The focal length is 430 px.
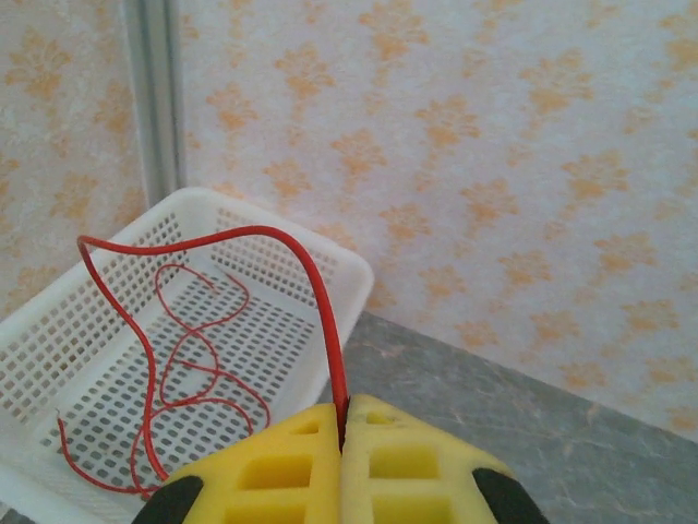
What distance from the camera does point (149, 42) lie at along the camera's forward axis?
0.399 m

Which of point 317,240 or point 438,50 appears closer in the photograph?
point 438,50

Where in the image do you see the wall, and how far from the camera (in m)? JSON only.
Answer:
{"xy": [490, 131], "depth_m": 0.390}

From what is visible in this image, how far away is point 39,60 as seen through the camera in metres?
0.321

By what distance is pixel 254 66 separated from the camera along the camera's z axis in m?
0.417

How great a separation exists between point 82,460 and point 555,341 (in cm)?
52.5

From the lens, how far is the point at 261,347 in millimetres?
509

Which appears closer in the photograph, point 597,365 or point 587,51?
point 587,51

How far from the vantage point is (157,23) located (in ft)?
1.278

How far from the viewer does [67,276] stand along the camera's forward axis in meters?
0.404

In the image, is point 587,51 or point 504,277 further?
point 504,277

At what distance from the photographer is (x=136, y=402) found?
436 millimetres

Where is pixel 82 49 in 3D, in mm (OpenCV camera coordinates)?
(-218, -178, 354)

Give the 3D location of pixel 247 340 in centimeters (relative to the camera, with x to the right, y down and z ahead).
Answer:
(-11.5, 9.2, 51.2)

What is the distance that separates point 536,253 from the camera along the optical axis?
456mm

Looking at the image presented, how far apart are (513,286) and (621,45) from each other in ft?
0.845

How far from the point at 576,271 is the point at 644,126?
161 mm

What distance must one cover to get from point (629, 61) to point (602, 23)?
37 mm
